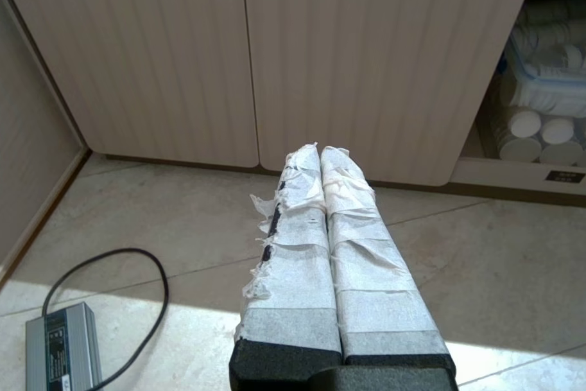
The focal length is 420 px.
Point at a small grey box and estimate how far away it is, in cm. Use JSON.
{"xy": [62, 341], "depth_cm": 70.8}
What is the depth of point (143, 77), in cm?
82.4
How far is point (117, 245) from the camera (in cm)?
90.2
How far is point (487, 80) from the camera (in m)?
0.711
